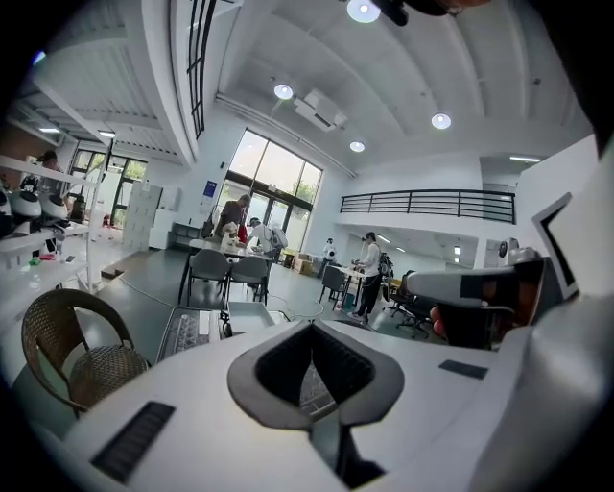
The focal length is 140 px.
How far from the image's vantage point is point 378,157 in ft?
16.645

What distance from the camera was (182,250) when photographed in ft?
11.487

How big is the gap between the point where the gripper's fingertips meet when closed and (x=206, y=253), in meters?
1.691

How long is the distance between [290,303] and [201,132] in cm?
563.5

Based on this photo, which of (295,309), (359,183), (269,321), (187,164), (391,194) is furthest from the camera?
(359,183)

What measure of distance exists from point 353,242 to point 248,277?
19.500 feet

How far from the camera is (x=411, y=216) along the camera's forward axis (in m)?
3.916

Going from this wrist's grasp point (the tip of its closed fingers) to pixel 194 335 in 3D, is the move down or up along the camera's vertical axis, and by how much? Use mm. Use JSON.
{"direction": "down", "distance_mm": 303}

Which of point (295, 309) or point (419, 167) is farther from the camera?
point (419, 167)

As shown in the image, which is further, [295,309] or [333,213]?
[333,213]

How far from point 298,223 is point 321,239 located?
3.967 ft

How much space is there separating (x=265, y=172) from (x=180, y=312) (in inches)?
211.91

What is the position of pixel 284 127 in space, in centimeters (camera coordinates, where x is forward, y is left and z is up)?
(417.0, 85.8, 421.6)

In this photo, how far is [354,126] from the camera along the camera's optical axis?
424.6 centimetres

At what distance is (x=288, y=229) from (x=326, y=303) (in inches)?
142.31

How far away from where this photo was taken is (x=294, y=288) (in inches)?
134.55

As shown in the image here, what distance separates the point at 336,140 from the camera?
527.3 centimetres

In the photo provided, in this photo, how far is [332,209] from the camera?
631.5 centimetres

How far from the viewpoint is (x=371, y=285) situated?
8.285 ft

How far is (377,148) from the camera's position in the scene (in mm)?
4946

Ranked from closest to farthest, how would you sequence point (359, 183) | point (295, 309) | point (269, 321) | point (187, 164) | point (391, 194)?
point (269, 321) < point (295, 309) < point (187, 164) < point (391, 194) < point (359, 183)

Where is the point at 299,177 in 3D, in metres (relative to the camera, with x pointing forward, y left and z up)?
(5.640, 0.384, 2.933)

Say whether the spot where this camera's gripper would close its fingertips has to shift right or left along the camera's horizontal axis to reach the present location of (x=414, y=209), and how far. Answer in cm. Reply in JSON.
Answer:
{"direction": "right", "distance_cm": 328.8}

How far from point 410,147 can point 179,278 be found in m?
7.481

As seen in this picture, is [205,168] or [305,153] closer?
[205,168]

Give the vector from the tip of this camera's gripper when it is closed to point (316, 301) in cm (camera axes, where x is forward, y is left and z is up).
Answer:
(287.3, -14.1, -107.4)

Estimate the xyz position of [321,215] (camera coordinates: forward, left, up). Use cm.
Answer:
(608.9, -54.4, 138.9)
